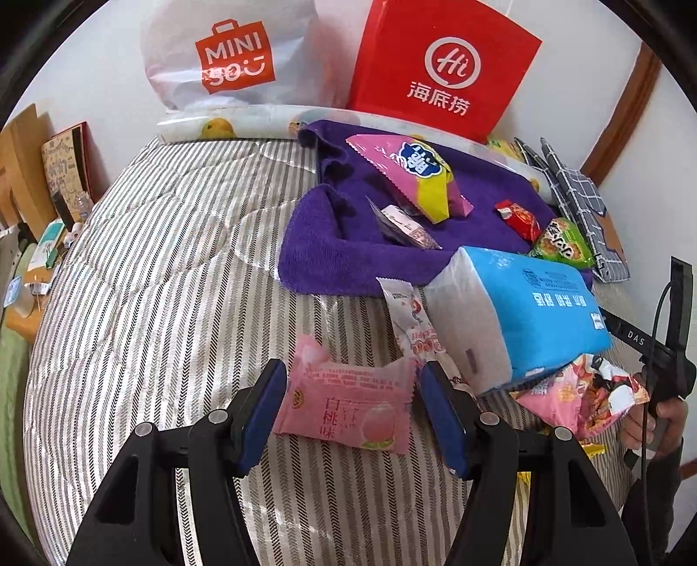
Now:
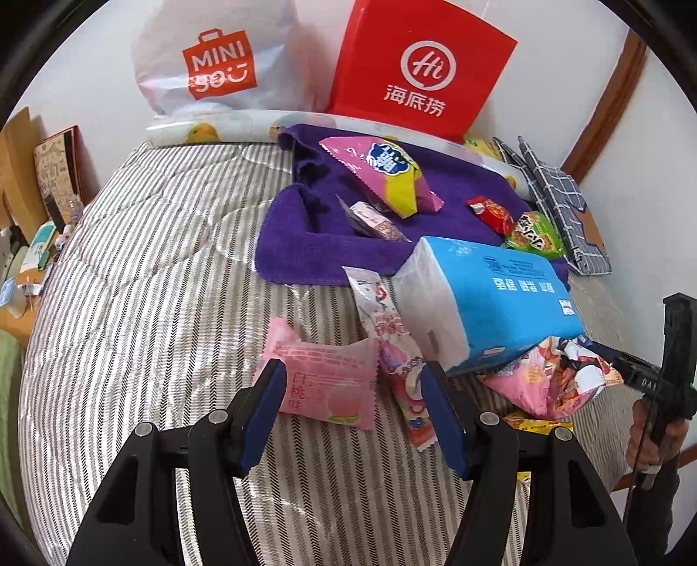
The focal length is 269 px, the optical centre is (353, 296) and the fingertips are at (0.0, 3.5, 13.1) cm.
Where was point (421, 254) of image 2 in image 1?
[459, 265]
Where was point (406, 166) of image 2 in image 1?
[438, 168]
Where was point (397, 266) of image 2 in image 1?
[431, 277]
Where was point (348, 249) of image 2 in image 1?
[380, 258]
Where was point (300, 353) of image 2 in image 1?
[333, 376]
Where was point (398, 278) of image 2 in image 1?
[431, 289]
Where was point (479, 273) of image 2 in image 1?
[519, 288]
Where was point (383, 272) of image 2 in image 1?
[415, 283]
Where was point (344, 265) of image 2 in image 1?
[378, 276]
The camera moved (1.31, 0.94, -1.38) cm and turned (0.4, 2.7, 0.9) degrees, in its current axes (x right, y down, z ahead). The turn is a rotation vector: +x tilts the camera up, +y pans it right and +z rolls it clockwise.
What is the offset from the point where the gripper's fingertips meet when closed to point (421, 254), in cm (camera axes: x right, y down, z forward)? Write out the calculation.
Match in image 1: (459, 265)
Lens distortion: too large to triangulate
Depth: about 17.3 cm
Right of the camera: about 4.5 cm
Down from the camera: about -2.8 cm
From the fingertips = (right, down, depth) - fingertips = (4.5, -2.8, 17.3) - (0.0, 3.5, 13.1) = (4.5, -6.3, 4.2) cm
If I closed now, would that point be between the fingertips? no
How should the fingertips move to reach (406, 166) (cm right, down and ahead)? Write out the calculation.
Match in image 1: (438, 168)
Lens distortion: too large to triangulate
Depth: about 21.4 cm
Right of the camera: about 4.6 cm
Down from the camera: about -11.6 cm
From the fingertips = (right, down, depth) - fingertips = (4.6, -11.6, 21.4) - (0.0, 3.5, 13.1) = (4.6, -15.1, 8.3) cm
If I closed now, would that point be between the fingertips? no
